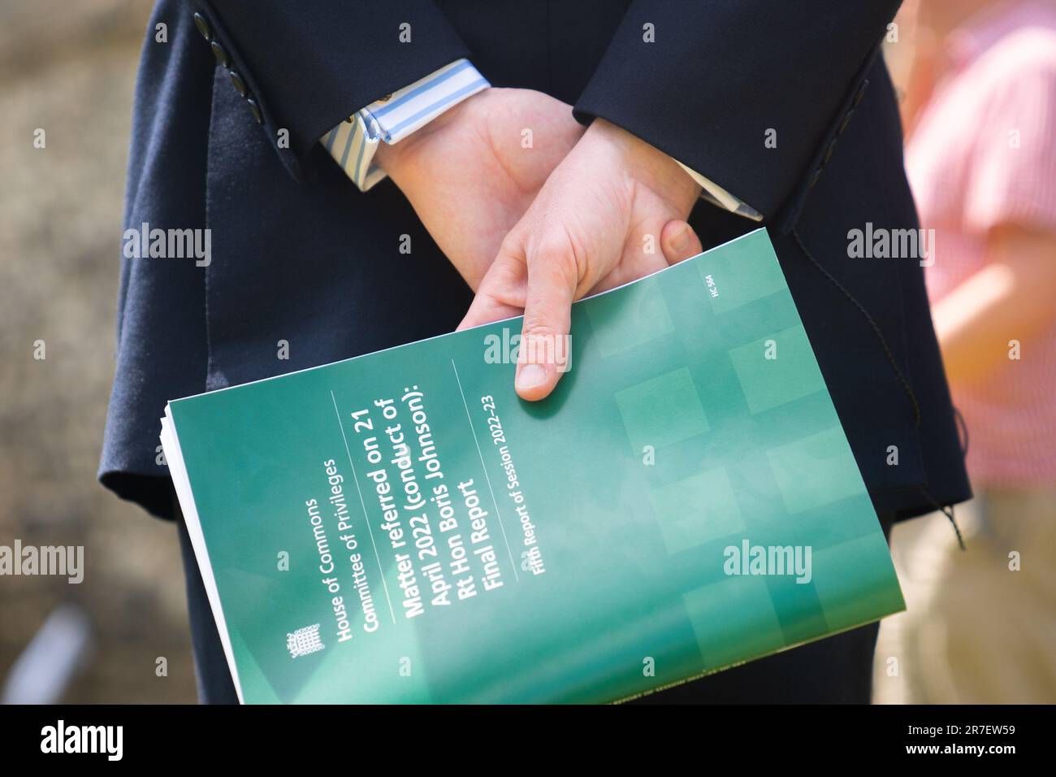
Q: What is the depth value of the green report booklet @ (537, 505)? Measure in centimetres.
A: The camera is 64 cm from the green report booklet @ (537, 505).
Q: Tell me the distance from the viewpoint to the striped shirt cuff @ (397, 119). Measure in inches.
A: 27 in, roughly.
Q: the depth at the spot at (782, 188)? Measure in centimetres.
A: I'd estimate 70 cm.
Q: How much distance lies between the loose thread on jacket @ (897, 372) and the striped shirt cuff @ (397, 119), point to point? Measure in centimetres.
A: Just about 28 cm.
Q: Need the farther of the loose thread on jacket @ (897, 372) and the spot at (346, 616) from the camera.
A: The loose thread on jacket @ (897, 372) is the more distant one.
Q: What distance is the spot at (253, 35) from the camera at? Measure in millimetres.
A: Depth: 696 mm.
